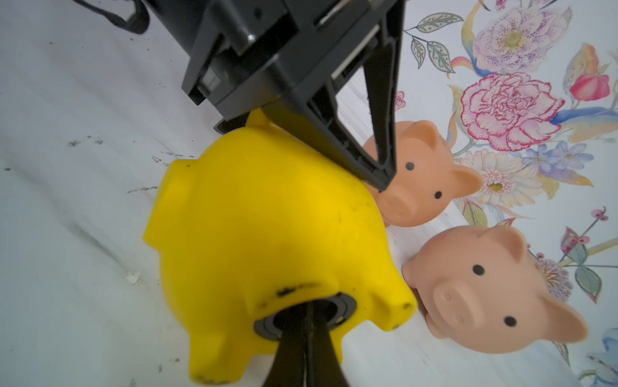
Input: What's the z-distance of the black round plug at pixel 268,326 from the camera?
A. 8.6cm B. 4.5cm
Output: A
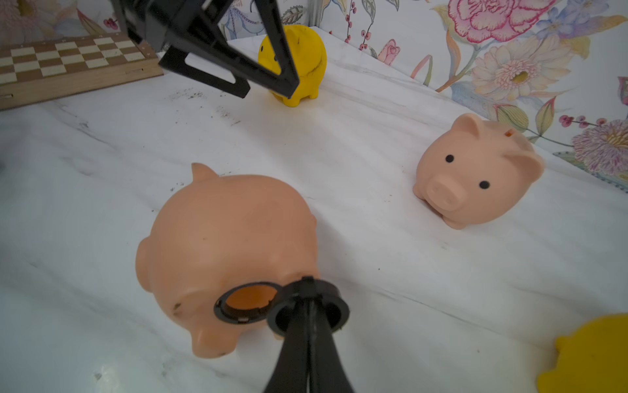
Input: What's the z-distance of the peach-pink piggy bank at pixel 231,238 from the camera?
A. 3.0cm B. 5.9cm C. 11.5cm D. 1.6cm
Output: C
